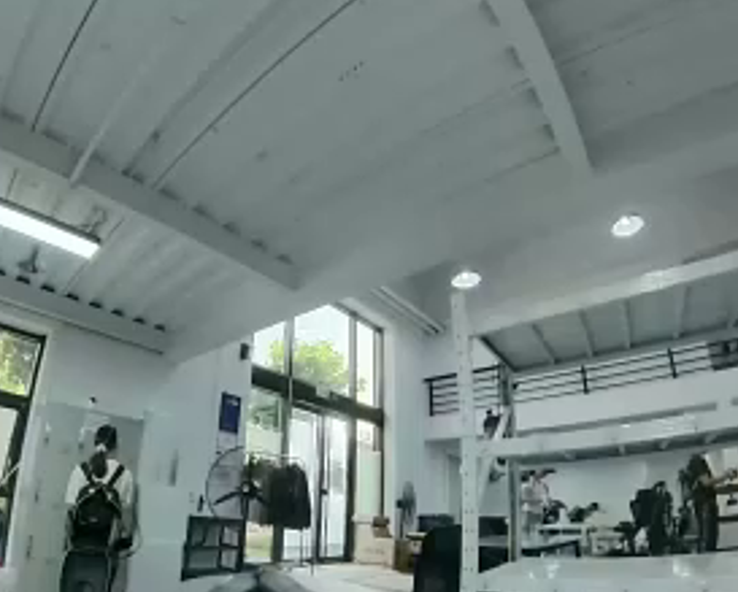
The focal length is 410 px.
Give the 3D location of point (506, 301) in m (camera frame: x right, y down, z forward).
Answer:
(2.118, 0.048, 6.419)

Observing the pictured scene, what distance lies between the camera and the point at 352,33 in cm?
149.6

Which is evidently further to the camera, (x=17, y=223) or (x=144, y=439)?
(x=144, y=439)

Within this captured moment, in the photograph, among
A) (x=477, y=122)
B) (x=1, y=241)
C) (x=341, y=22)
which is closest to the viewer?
(x=341, y=22)

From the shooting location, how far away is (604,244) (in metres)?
5.682

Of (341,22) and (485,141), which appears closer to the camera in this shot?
(341,22)

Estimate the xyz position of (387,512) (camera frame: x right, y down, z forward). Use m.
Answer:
(0.389, 3.131, 5.529)

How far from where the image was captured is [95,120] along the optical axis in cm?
161.2

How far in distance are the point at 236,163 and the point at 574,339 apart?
5.622 feet

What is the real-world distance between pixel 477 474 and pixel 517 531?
55.9 centimetres

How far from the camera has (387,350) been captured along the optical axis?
6678mm

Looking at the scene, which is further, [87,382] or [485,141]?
[87,382]

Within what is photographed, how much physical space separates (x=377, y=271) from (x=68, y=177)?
176.2 cm

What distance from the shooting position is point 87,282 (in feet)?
9.215

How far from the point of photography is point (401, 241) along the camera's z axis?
96.02 inches

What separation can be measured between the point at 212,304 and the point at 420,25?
101.96 inches

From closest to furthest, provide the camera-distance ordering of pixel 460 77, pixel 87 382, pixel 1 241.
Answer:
pixel 460 77, pixel 1 241, pixel 87 382

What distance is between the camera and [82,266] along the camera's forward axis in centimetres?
259.3

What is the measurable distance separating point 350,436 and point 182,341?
9.614 feet

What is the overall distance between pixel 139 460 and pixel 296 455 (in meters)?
2.219

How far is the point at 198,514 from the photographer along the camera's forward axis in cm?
321.9

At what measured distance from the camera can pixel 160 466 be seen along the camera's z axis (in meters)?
3.101

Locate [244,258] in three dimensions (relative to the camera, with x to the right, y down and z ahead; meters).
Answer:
(-0.754, -0.250, 2.463)
